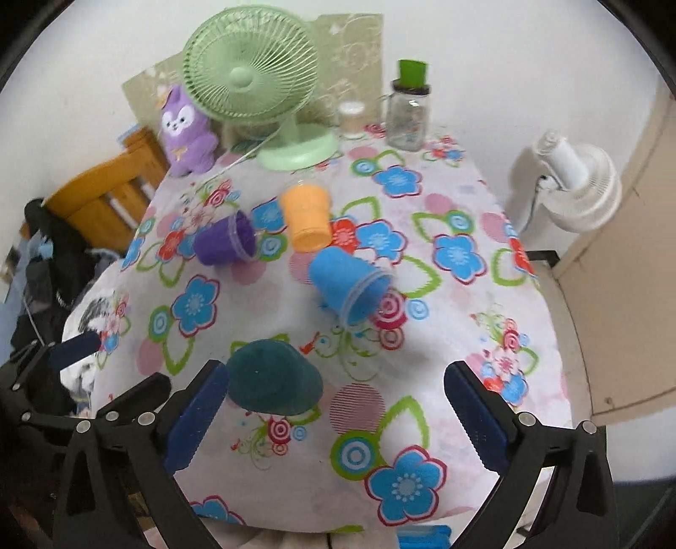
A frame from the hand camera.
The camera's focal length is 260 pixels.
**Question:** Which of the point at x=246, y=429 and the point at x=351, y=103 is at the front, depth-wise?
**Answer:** The point at x=246, y=429.

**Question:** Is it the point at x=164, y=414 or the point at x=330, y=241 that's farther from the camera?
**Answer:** The point at x=330, y=241.

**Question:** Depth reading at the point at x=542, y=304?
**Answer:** 28.4 cm.

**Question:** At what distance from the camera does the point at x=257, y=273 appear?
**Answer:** 34.5 cm.

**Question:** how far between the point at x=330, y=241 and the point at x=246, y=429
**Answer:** 25.3 cm.

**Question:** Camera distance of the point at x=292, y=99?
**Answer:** 31.2 cm.

